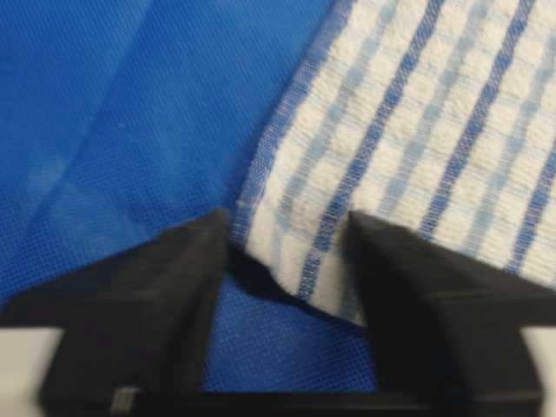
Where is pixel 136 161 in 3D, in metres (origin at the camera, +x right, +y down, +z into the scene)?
(-0.040, -0.013, 0.168)

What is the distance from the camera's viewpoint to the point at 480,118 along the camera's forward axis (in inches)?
6.73

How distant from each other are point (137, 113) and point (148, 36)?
0.026m

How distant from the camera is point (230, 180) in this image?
16.9cm

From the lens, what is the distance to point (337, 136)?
0.169 metres

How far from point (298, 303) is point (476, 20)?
107 millimetres

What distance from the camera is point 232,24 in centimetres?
17.9

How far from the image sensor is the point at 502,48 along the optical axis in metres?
0.176

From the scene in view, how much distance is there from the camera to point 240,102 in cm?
17.5

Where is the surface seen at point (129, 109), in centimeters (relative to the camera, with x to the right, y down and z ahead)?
(-4.3, -3.0, 17.2)

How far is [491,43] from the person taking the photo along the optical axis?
17.6cm

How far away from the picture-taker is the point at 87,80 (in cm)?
17.4

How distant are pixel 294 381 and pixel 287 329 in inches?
0.57

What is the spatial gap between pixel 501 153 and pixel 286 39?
0.250 ft

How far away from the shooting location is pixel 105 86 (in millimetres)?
174

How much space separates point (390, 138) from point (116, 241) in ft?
0.292

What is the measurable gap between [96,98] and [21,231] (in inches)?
1.84

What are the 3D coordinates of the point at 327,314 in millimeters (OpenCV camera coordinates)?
(17, 32, 161)
